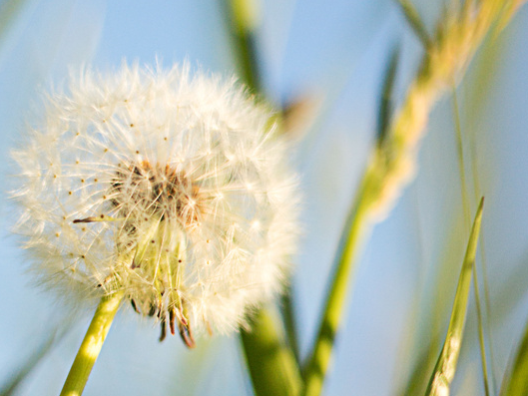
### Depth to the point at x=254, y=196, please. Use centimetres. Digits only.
12.7

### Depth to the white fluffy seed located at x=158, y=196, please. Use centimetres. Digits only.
11.3

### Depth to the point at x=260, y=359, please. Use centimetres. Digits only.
10.8

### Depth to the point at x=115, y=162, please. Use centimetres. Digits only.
11.7

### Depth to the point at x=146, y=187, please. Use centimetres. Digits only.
11.4

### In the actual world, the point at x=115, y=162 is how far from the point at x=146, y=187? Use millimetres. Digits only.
8

